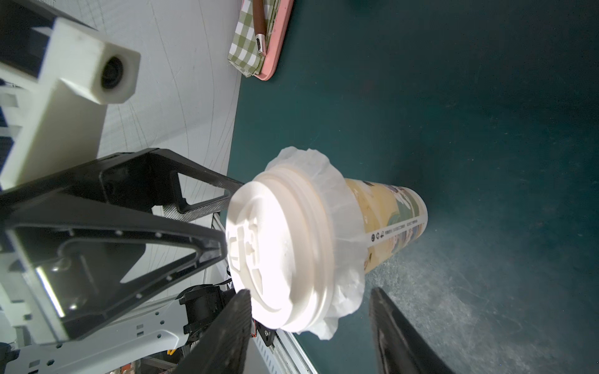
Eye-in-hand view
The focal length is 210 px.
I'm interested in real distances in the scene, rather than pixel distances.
Euclidean point x=115, y=179–point x=377, y=353 ... 173 millimeters
point x=183, y=260 range from camera ... 110 millimeters
point x=239, y=152 depth ... 569 millimeters
measured distance point x=143, y=107 to point x=239, y=152 ... 244 millimeters
closest to lens, point x=287, y=347 or point x=115, y=179 ... point x=115, y=179
nearer to lens (point x=143, y=107 / point x=463, y=77) ... point x=463, y=77
